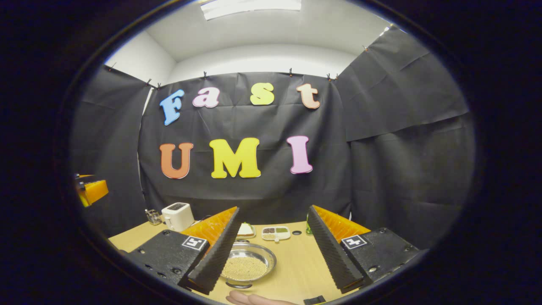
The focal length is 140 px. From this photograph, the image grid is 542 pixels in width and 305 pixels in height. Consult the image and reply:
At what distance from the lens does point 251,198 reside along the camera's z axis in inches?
36.41

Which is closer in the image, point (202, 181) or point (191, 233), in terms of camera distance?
point (191, 233)

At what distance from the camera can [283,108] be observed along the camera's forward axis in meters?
1.01

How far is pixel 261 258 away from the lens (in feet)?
1.37

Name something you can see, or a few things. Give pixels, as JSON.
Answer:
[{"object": "pot", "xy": [248, 266]}]

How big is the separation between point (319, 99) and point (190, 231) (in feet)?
4.09

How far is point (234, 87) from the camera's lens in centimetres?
100.8

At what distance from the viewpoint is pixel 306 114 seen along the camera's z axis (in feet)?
3.36

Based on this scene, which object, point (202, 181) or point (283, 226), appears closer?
point (283, 226)

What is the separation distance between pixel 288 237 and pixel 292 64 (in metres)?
1.91

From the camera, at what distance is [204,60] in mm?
1134

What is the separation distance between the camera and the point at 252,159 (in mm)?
960

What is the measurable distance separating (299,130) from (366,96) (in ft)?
2.04

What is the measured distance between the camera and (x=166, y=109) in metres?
0.82

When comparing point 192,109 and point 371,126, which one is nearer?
point 371,126

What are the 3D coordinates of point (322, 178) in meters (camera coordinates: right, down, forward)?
(0.386, 0.200, 0.974)

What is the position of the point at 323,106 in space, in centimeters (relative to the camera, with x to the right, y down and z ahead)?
(43.2, -46.7, 102.7)

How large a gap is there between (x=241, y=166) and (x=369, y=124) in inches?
38.25
